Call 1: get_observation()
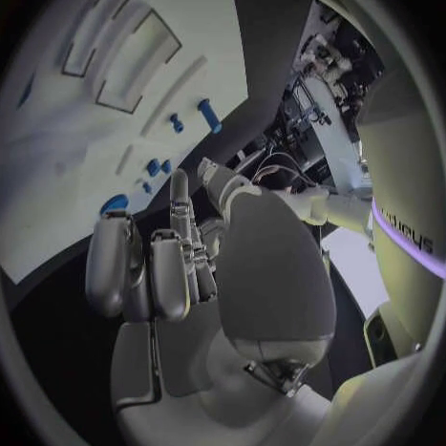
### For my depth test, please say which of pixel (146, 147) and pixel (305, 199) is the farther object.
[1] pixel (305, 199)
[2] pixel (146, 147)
1

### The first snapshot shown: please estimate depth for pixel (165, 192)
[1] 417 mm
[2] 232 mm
1

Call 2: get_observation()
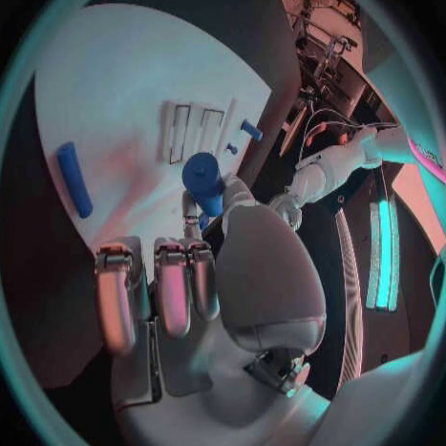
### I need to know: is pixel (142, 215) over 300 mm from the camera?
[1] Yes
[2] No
2

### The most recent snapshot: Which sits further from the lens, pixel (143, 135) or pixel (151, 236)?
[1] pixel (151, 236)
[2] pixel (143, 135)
1

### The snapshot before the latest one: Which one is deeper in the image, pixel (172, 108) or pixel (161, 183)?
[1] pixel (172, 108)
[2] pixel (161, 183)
2

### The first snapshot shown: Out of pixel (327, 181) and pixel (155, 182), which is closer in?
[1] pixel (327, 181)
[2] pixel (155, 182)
2

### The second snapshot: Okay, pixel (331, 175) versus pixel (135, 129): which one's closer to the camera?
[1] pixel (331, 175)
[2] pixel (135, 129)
2

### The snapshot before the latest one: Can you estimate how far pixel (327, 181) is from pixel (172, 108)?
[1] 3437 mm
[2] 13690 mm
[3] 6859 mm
1

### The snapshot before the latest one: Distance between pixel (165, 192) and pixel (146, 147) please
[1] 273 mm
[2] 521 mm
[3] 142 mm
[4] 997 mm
1

